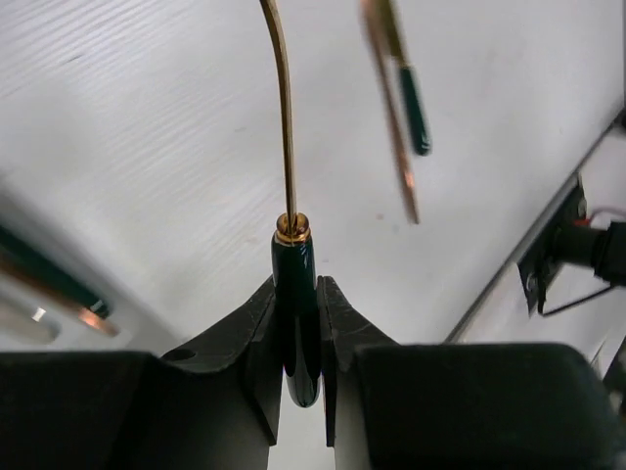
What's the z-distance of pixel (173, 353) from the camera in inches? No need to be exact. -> approx. 3 inches
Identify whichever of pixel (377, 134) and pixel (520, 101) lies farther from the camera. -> pixel (520, 101)
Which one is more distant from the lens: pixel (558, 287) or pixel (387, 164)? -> pixel (558, 287)
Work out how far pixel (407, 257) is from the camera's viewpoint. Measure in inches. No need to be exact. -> approx. 15 inches
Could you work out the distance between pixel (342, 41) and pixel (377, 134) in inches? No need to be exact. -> approx. 3 inches
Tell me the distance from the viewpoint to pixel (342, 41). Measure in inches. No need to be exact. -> approx. 11 inches
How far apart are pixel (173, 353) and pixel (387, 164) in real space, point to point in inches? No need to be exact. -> approx. 12 inches
